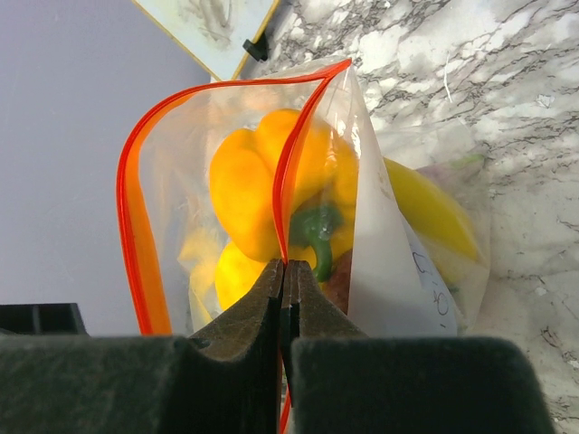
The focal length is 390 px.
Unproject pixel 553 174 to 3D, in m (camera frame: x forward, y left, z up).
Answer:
(0.239, -0.167, 0.027)

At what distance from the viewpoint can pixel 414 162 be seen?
333mm

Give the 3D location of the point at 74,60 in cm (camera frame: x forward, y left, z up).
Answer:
(67.6, 36.3, 26.6)

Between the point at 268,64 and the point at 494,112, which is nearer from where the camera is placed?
the point at 494,112

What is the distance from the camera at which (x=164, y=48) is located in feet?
2.469

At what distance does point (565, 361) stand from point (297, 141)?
0.705 feet

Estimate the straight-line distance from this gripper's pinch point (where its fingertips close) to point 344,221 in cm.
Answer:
2.9

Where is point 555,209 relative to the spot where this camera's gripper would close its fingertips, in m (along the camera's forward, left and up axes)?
(0.088, -0.167, 0.024)

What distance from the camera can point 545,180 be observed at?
243mm

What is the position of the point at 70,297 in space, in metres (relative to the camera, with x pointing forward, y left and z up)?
(0.682, 0.374, -0.139)

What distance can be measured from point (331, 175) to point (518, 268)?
176 mm

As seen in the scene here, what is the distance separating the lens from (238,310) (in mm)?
95

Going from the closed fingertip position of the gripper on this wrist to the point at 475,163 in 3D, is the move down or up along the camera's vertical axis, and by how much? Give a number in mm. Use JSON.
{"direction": "up", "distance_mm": 59}

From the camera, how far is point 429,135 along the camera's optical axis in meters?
0.322

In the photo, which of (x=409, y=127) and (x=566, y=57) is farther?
(x=409, y=127)

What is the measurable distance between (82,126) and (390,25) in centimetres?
55.3

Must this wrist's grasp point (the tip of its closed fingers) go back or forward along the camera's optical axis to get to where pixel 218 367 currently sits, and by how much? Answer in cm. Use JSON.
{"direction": "back", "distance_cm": 10.7}

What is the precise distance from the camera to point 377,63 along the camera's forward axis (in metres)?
0.378

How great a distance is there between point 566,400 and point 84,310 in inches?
27.74

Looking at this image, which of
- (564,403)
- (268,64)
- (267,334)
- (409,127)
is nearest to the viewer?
(267,334)

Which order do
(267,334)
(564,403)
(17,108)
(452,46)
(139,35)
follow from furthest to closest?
1. (139,35)
2. (17,108)
3. (452,46)
4. (564,403)
5. (267,334)

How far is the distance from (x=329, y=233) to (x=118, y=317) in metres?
0.678

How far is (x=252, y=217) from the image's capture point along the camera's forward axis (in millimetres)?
166

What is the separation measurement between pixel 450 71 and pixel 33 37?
26.05 inches

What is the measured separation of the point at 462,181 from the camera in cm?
29.3

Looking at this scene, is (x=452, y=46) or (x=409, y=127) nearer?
(x=452, y=46)

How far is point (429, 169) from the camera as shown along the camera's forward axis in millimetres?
320
